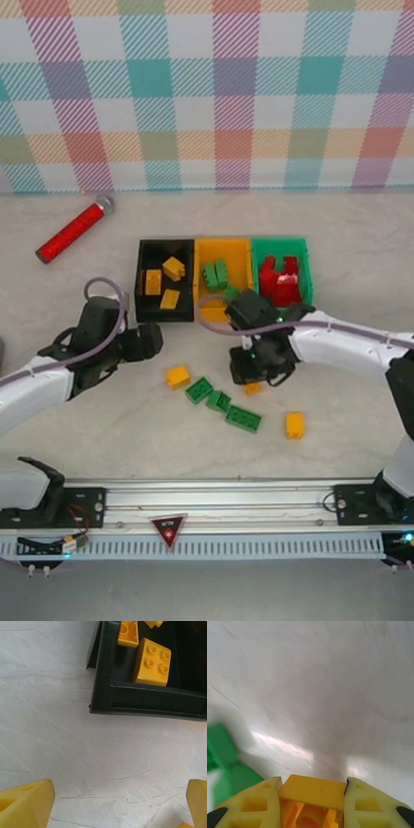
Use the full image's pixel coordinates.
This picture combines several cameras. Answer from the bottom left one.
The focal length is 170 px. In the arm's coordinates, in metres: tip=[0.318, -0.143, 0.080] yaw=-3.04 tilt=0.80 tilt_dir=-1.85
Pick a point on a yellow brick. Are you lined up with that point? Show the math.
Yellow brick: pixel (152, 661)
Where the gripper would land if it went straight down: (95, 783)
Gap right in the image ~ 0.046 m
Gap up in the image ~ 0.113 m
Image right, in the arm's axes = (cos(yaw), sin(yaw)) = (cos(-3.04), sin(-3.04)) = (-0.995, -0.101)
Image up, in the arm's axes = (-sin(yaw), cos(yaw)) = (0.101, -0.995)
Move = gap right * image right + gap up * image up = 0.046 * (-0.995, -0.101) + 0.113 * (0.101, -0.995) = (-0.034, -0.117) m
Target = tip + move = (0.318, -0.143) + (-0.034, -0.117) = (0.284, -0.260) m
Length of the move = sqrt((-0.034)**2 + (-0.117)**2) = 0.122 m
Lined up (within 0.02 m)? 0.122 >= 0.02, so no
